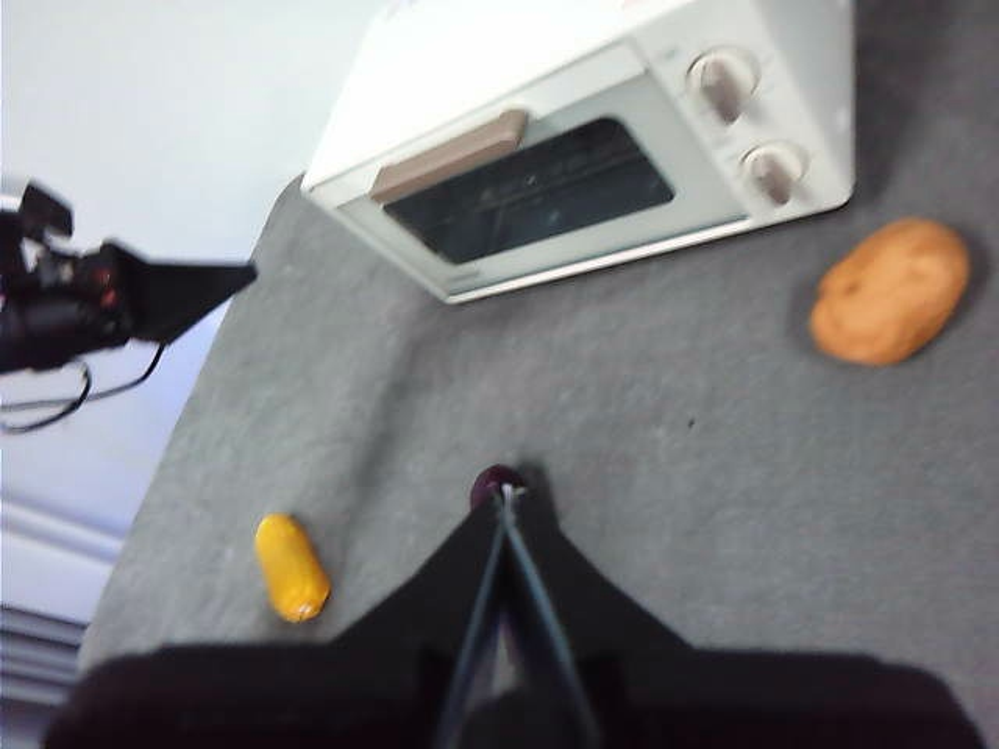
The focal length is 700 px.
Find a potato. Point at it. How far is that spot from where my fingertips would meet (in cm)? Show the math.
Where the fingertips would meet: at (511, 508), depth ≈ 13.4 cm
Potato: at (890, 291), depth ≈ 38.0 cm
Ahead = object depth - fingertip depth = 38.0 - 13.4 = 24.6 cm
Right of the fingertips ≈ 20.3 cm
Down from the fingertips ≈ -7.0 cm
Total distance = sqrt(ahead^2 + right^2 + down^2) = sqrt(24.6^2 + 20.3^2 + (-7.0)^2) = 32.7 cm
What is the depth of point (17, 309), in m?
0.443
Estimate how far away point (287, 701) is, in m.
0.053
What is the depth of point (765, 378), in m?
0.460
